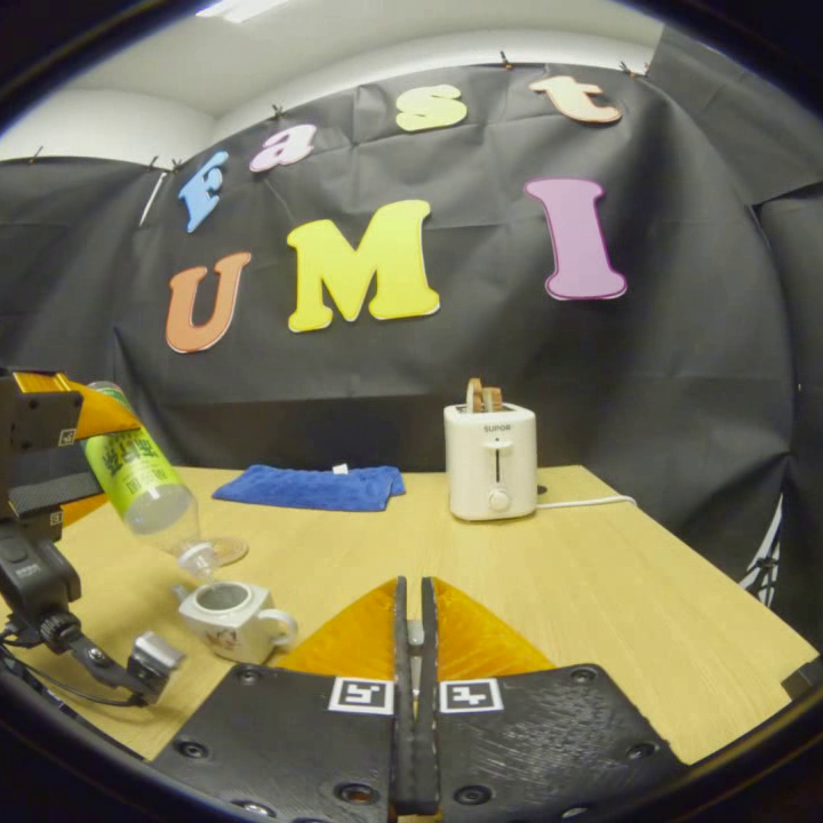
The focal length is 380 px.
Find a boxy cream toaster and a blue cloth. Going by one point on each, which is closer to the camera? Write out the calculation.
Boxy cream toaster: pixel (488, 424), depth ≈ 48.9 cm
Blue cloth: pixel (361, 489), depth ≈ 68.3 cm
Comparison: 48.9 < 68.3
Closer to the camera: boxy cream toaster
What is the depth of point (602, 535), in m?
0.423
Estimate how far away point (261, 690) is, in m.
0.063
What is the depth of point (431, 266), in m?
0.700
